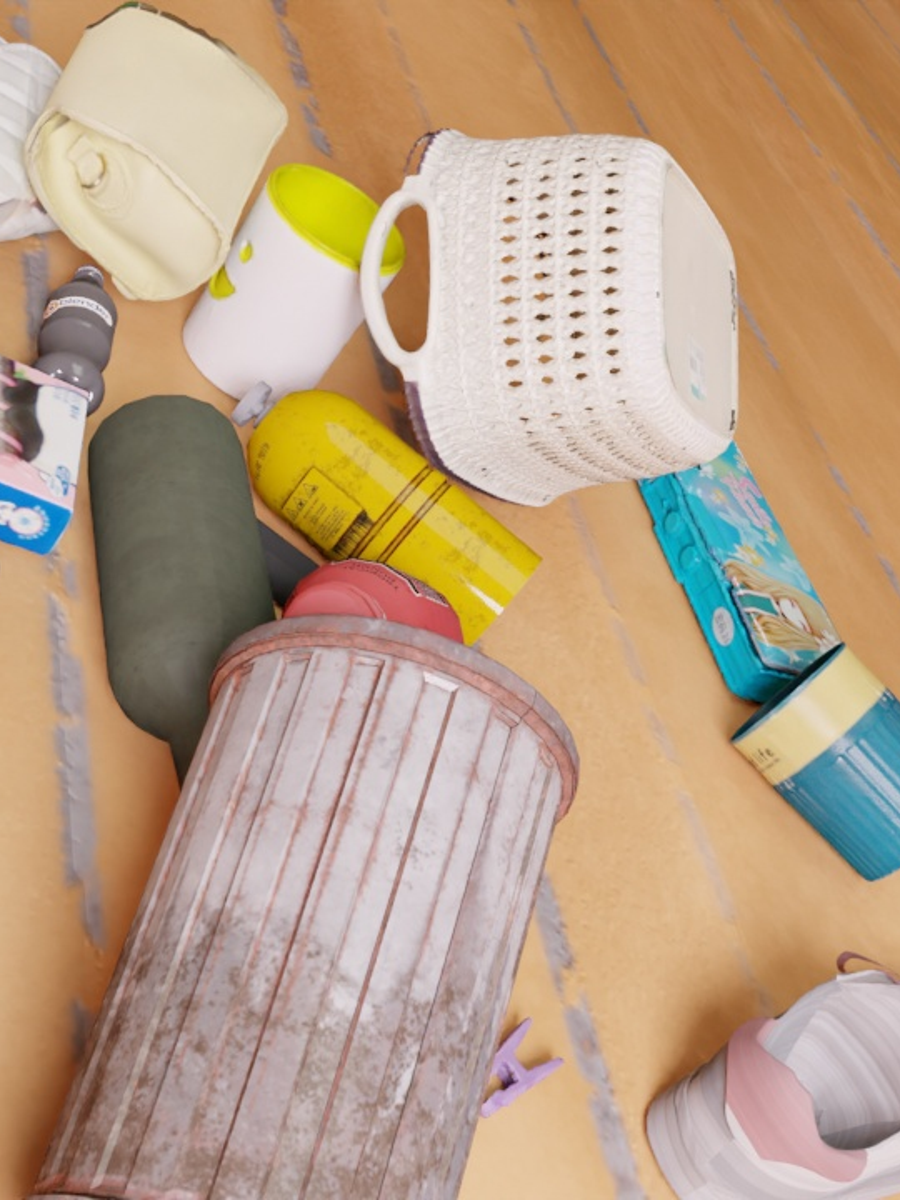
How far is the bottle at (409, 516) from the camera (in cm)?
76.1
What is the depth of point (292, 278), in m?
0.781
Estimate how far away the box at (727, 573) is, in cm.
96.8
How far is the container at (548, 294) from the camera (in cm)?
82.6
